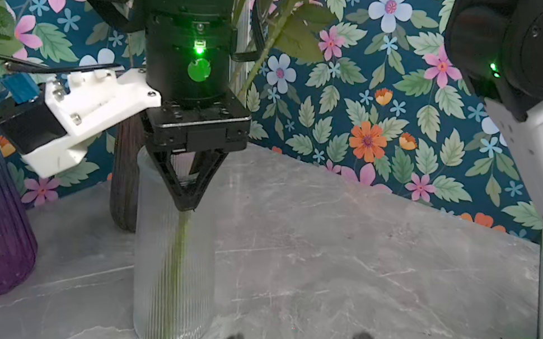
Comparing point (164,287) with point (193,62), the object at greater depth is point (164,287).
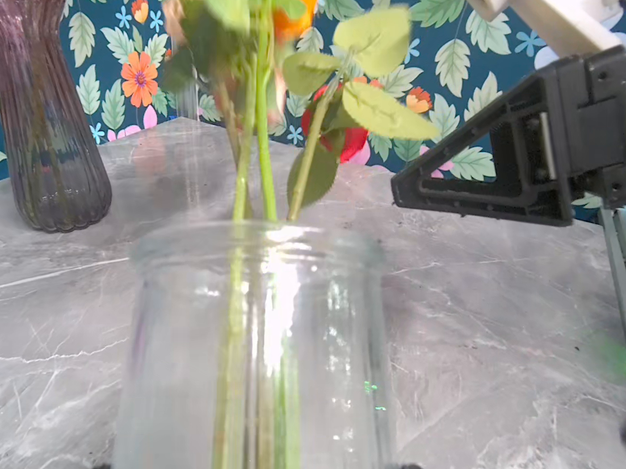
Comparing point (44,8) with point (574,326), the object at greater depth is point (574,326).
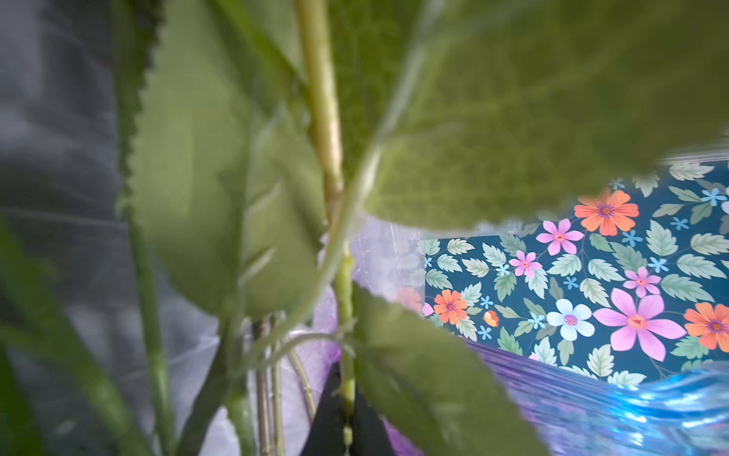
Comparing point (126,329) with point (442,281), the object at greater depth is point (442,281).
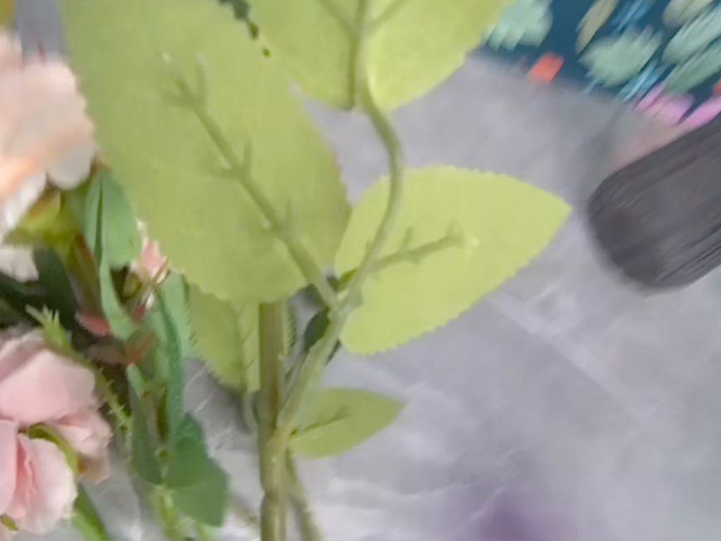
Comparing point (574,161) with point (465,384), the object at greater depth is point (574,161).
